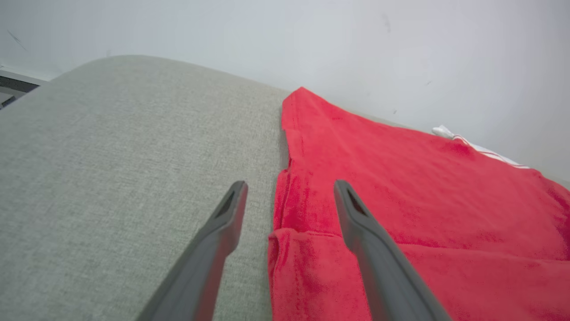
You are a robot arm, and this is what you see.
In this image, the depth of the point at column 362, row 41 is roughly 46 cm.
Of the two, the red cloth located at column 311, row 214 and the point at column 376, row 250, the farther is the red cloth located at column 311, row 214.
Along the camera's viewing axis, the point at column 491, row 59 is 46 cm out.
